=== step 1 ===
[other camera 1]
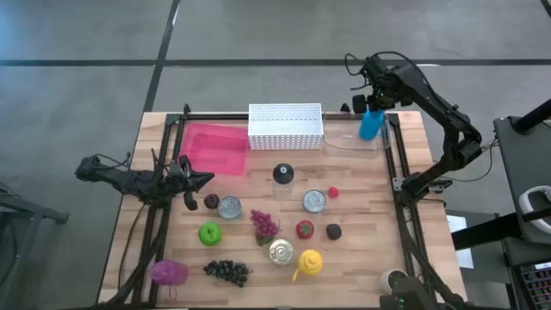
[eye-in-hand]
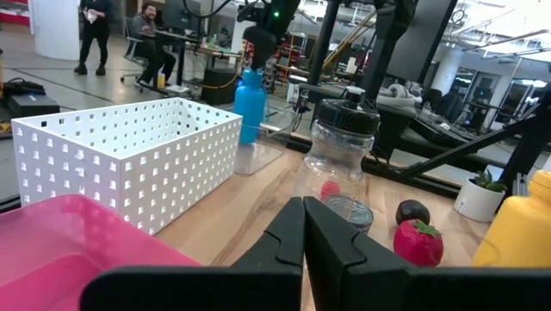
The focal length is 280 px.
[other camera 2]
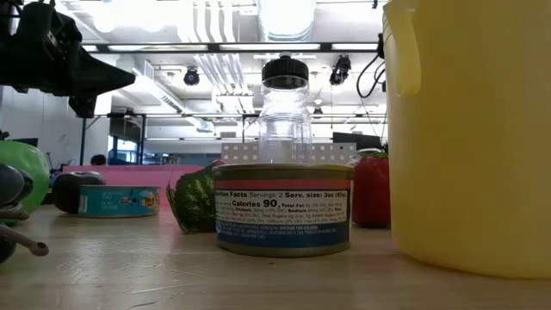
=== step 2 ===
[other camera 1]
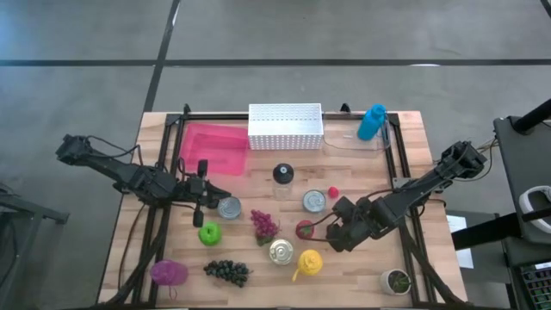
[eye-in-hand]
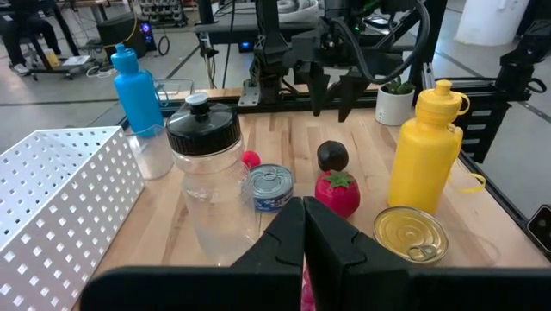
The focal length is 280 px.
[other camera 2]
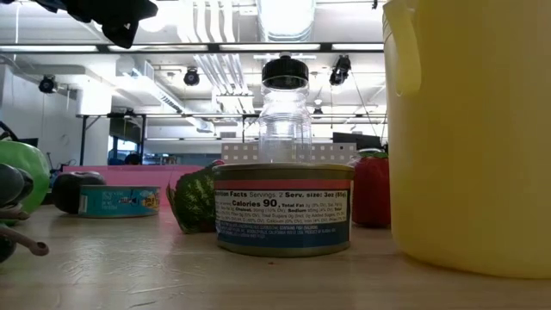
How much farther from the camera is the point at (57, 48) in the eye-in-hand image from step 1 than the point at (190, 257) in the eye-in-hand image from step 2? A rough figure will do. 3.8 m.
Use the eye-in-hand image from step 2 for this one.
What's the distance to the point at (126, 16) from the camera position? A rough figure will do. About 4.0 m.
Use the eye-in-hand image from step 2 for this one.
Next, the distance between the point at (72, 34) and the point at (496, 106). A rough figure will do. About 5.3 m.
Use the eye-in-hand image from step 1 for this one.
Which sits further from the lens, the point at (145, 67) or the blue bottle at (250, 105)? The point at (145, 67).
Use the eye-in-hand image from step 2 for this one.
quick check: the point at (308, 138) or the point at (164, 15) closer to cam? The point at (308, 138).
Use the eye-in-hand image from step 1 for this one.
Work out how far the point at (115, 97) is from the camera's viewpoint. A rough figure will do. About 3.6 m.
